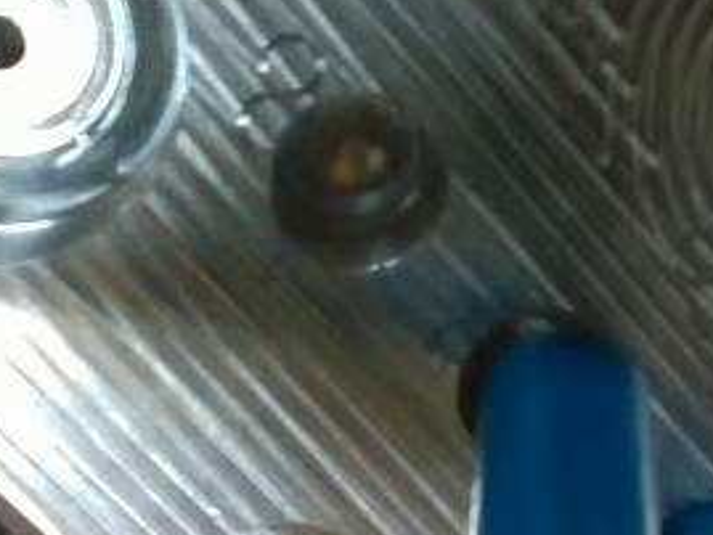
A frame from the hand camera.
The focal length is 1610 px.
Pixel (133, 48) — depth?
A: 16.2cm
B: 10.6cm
A: 16.2cm
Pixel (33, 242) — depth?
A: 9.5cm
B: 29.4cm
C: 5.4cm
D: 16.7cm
D: 16.7cm
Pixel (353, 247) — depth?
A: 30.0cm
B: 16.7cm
B: 16.7cm
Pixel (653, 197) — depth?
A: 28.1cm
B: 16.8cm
B: 16.8cm
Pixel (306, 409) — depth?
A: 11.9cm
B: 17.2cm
B: 17.2cm
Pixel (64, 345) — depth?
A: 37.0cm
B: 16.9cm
B: 16.9cm
